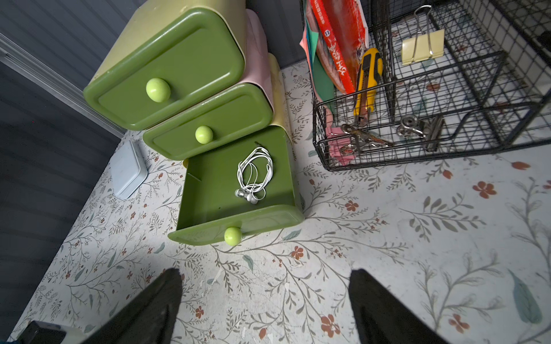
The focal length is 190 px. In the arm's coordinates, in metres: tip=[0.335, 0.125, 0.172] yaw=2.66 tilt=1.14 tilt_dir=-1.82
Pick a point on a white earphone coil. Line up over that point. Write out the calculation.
White earphone coil: at (253, 175)
Spot straight below the gripper: (332, 300)
Offset right in the picture ≈ -0.102 m
Offset up in the picture ≈ 0.174 m
Picture right, in the arm's axes = (cos(yaw), sin(yaw)) = (cos(2.66), sin(2.66)) = (-0.886, 0.463)
Picture up, in the arm's axes = (-sin(yaw), cos(yaw)) = (-0.463, -0.886)
Move = offset right × picture right + offset up × picture up = -0.102 × (-0.886, 0.463) + 0.174 × (-0.463, -0.886) = (0.010, -0.201) m
New position = tip + move = (0.335, 0.125) + (0.010, -0.201) = (0.345, -0.076) m
Distance to move = √(0.010² + (-0.201)²) = 0.201 m
Lined up before the move (within 0.02 m)? 0.201 ≥ 0.02, so no
